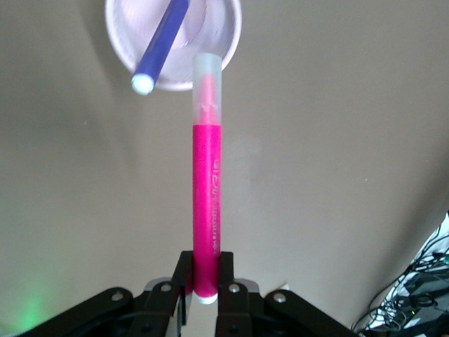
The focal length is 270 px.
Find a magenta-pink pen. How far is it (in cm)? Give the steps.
Pixel: (208, 211)
Edge pixels: (206, 53), (206, 303)
Apparent size = 303 - 53 = 250 px
True size ≈ 12.8 cm
Depth = focal length × true size / apparent size = 270 × 12.8 / 250 = 13.8 cm
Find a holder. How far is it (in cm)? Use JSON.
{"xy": [224, 42], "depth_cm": 21.3}
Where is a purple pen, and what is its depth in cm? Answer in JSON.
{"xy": [160, 43], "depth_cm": 19.6}
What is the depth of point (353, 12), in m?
0.312
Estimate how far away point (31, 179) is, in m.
0.330
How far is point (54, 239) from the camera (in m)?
0.397
